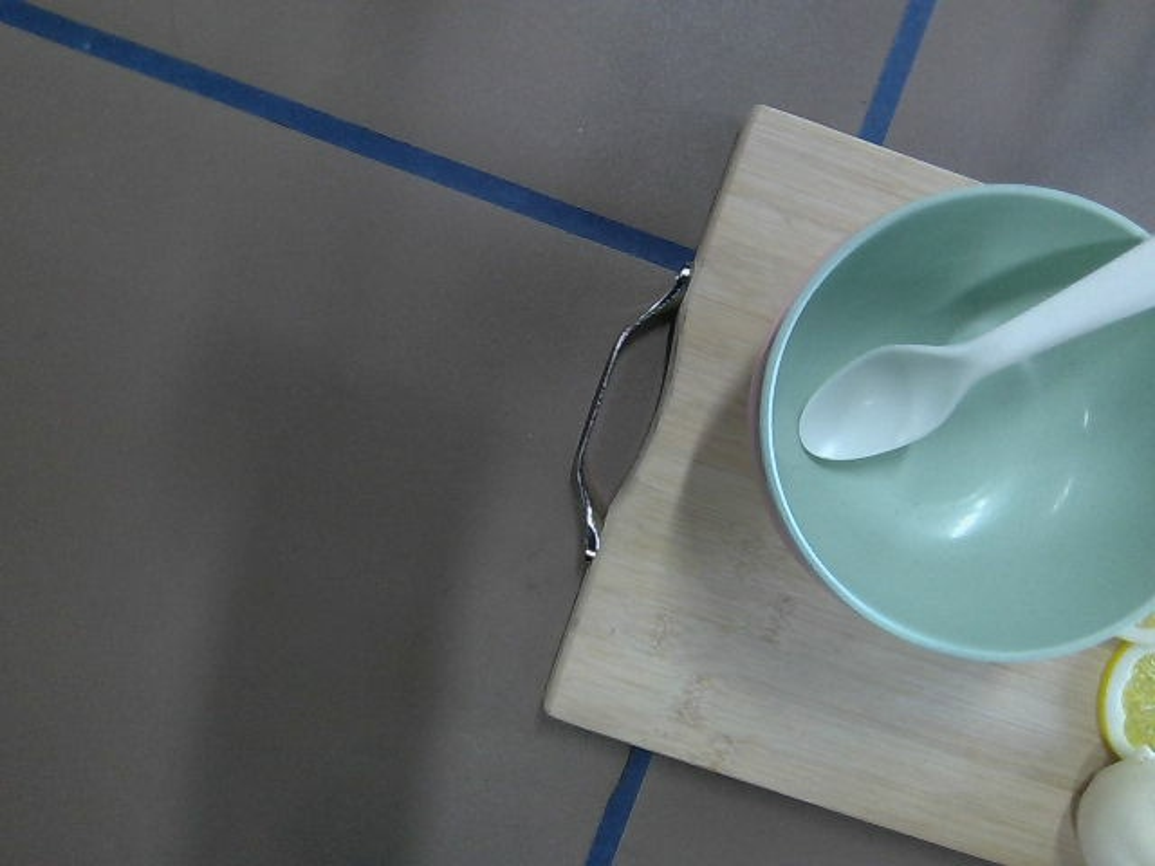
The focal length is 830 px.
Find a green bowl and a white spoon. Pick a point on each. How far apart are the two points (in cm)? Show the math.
Green bowl: at (997, 540), depth: about 27.9 cm
White spoon: at (896, 392), depth: about 27.2 cm
Offset across the image: about 6.1 cm
Depth offset = 27.9 - 27.2 = 0.7 cm
Straight-line distance = sqrt(offset across the image^2 + depth offset^2) = sqrt(6.1^2 + 0.7^2) = 6.1 cm
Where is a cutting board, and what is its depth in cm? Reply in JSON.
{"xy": [708, 654], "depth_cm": 31.2}
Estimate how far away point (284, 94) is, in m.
0.309
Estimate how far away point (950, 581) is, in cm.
27.0
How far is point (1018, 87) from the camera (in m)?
0.316
